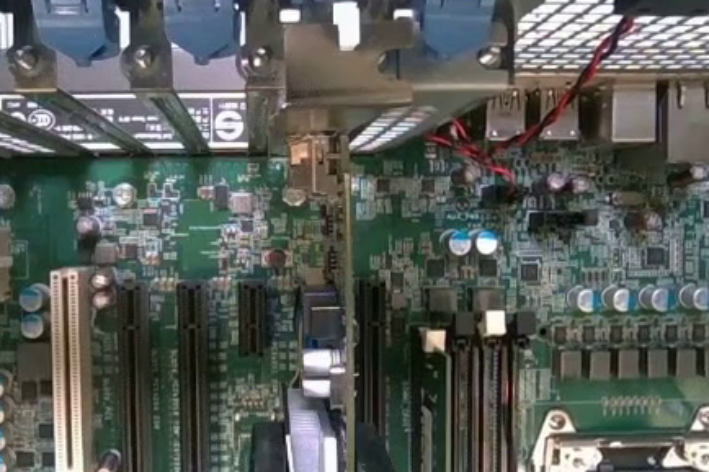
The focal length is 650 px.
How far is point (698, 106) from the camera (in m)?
0.196
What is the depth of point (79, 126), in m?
0.160
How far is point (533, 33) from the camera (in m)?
0.148
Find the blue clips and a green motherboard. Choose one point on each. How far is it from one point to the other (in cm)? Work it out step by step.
Blue clips: pixel (74, 12), depth ≈ 9.8 cm
Green motherboard: pixel (188, 224), depth ≈ 22.4 cm
Gap across the image ≈ 2.8 cm
Depth gap = 22.4 − 9.8 = 12.6 cm
Total distance = √(gap across the image² + depth gap²) = √(2.8² + 12.6²) = 12.9 cm
